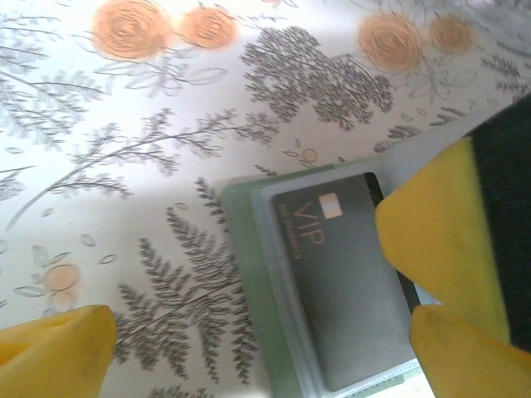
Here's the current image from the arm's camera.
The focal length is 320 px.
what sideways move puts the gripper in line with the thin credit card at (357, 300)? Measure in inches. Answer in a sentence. Lining my fingers up with the thin credit card at (357, 300) takes a sideways move of 1.5 inches right.
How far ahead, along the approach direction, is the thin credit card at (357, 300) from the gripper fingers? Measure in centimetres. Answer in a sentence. The approach depth from the fingertips to the thin credit card at (357, 300) is about 3.8 centimetres.
